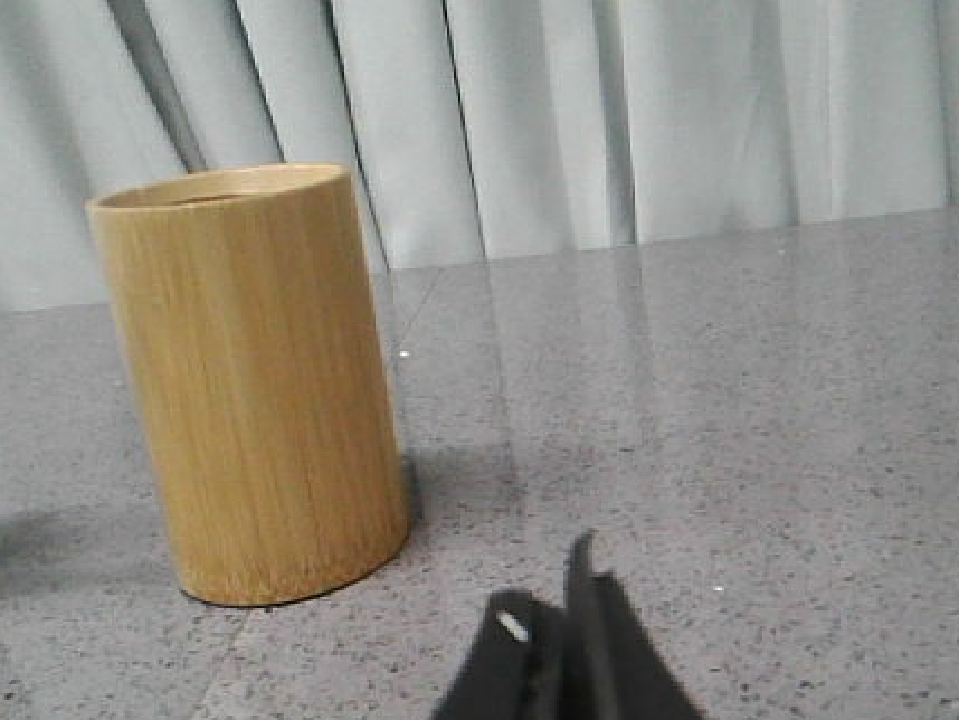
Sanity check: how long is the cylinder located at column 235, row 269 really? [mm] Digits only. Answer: 149
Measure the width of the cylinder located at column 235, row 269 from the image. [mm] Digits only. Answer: 77
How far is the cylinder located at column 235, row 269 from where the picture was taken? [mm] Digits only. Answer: 320
